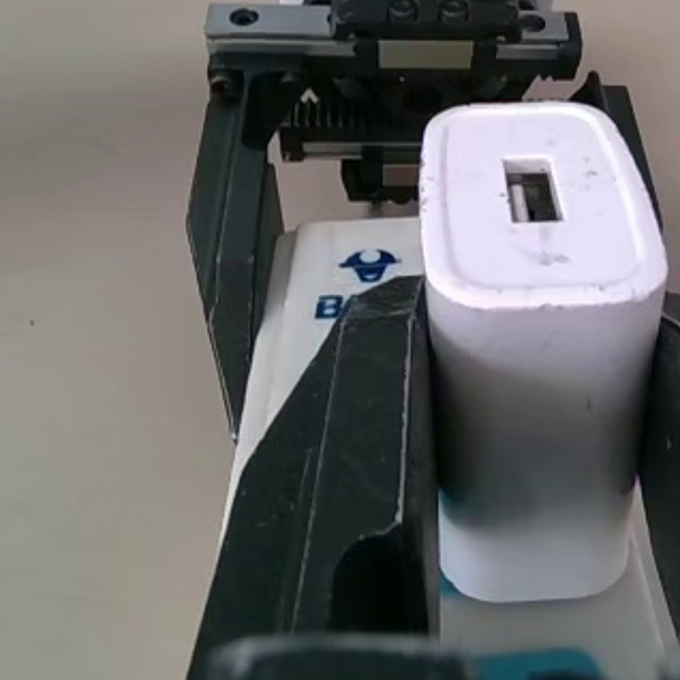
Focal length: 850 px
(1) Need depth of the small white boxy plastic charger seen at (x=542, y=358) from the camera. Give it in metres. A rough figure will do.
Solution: 0.08
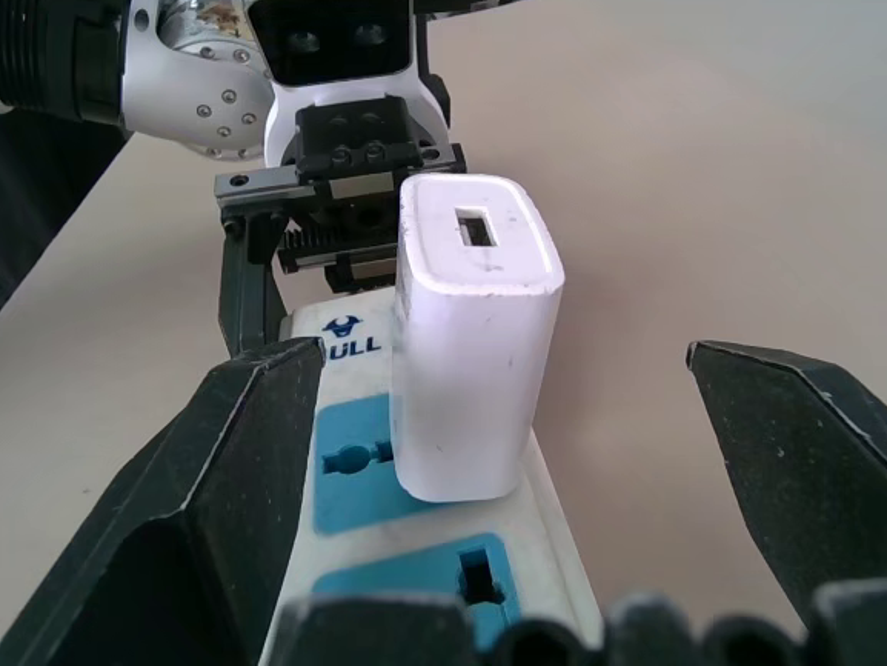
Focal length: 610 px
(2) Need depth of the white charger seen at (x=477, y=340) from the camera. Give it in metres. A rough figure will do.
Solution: 0.10
